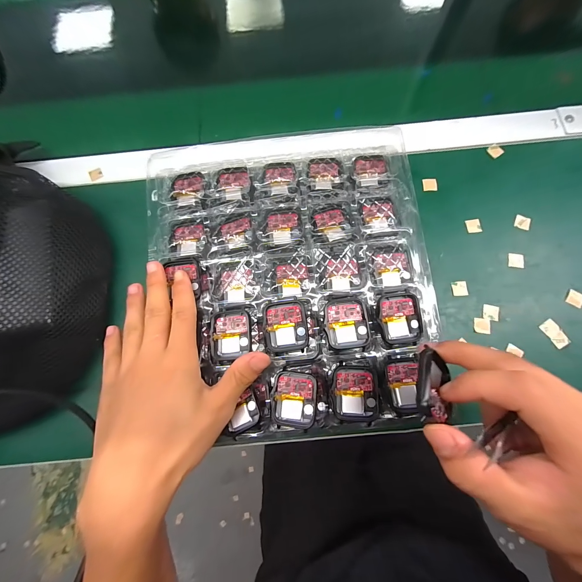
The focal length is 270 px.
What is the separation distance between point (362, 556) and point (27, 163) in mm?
587

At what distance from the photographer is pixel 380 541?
304mm

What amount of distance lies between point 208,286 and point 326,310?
11.7 centimetres

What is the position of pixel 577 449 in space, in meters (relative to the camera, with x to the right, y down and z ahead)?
(0.135, 0.075, 0.125)

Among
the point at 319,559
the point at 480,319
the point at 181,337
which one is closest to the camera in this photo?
the point at 181,337

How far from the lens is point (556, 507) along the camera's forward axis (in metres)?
0.134

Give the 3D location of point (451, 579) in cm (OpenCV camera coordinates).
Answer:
(16.7, 30.1, 27.8)

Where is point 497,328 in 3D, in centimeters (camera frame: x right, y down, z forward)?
(20.8, 3.8, 26.9)

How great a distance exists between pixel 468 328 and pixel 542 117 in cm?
28.5

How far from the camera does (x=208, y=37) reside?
908mm

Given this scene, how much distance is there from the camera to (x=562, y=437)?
12.8 cm

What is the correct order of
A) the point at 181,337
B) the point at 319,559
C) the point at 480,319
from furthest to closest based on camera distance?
the point at 319,559
the point at 480,319
the point at 181,337

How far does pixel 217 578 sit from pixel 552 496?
3.458ft

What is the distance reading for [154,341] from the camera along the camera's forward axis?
0.220 m

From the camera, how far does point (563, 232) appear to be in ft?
0.945

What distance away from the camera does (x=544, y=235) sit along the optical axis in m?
0.291

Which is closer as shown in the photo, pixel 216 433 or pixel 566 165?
pixel 216 433

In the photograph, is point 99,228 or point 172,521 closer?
point 99,228

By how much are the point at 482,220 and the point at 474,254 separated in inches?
1.73

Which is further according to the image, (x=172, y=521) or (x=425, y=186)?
(x=172, y=521)

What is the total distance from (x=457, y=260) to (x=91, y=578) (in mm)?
397

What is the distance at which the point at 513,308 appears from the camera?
272mm

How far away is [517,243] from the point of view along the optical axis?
0.950ft
